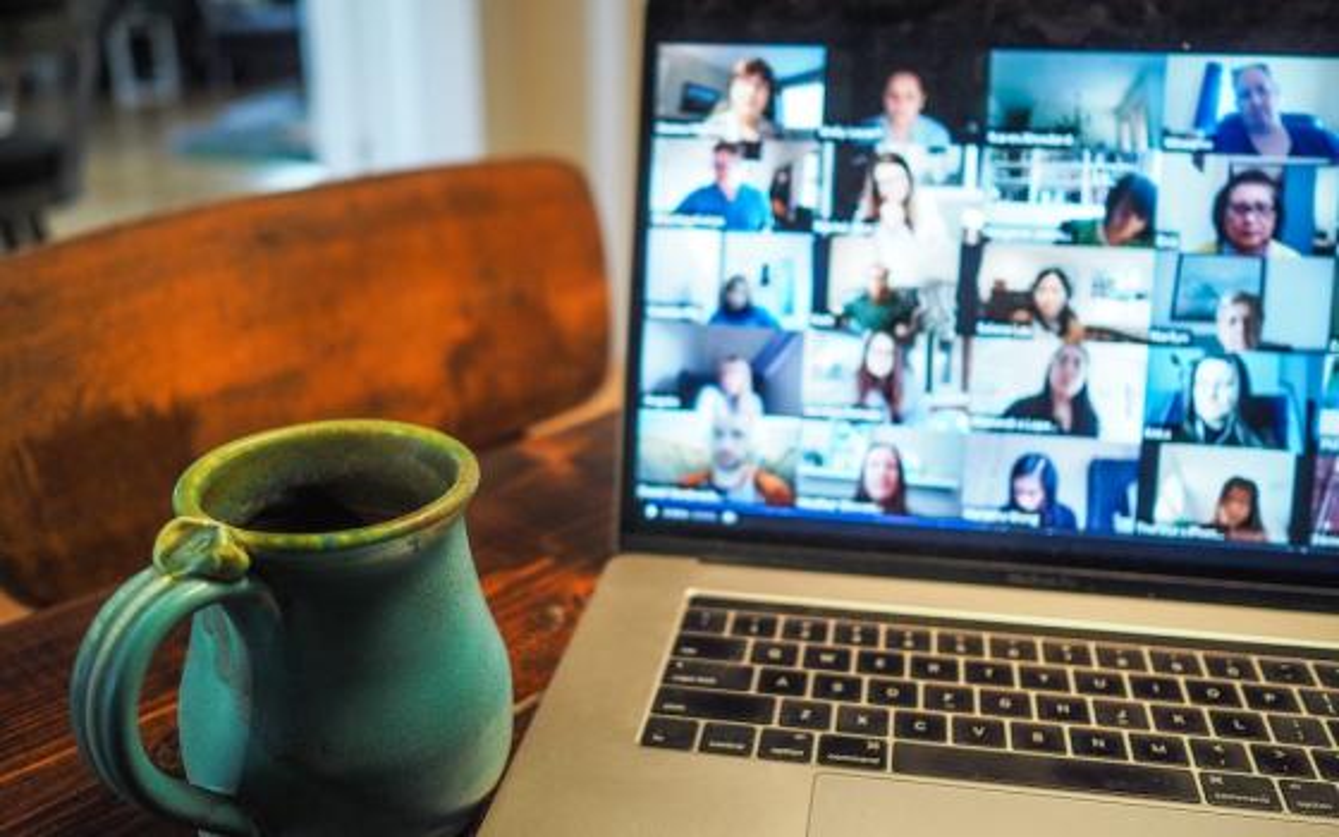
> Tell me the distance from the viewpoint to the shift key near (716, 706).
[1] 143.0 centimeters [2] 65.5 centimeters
2
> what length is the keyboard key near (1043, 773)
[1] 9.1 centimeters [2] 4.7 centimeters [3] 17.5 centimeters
1
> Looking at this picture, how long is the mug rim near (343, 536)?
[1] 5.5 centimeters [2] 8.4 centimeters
2
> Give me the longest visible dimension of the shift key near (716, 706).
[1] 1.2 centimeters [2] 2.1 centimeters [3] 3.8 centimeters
3
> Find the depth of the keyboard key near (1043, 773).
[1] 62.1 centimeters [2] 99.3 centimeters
1
